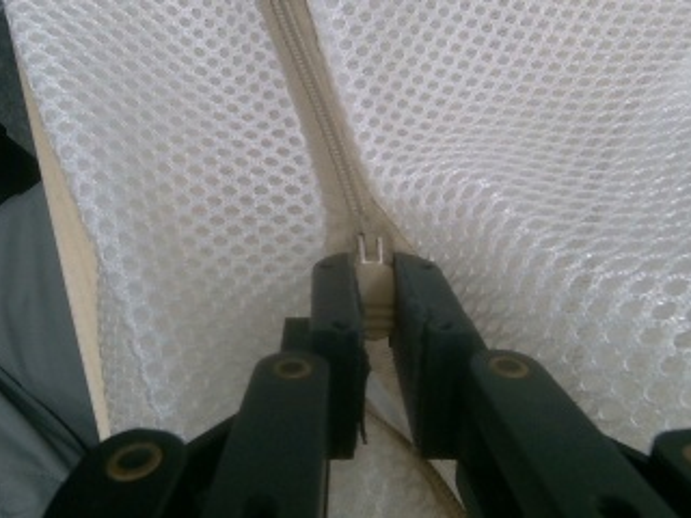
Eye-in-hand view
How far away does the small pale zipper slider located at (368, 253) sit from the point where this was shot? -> 3.9 in
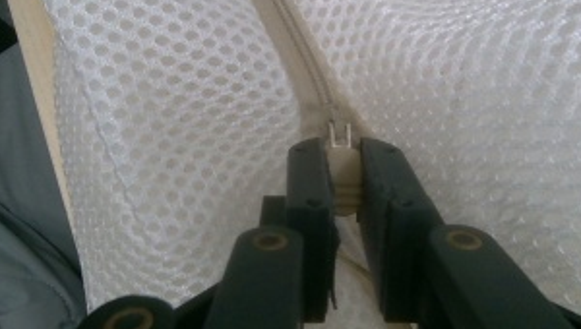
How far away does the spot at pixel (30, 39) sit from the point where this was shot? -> 6.2 in
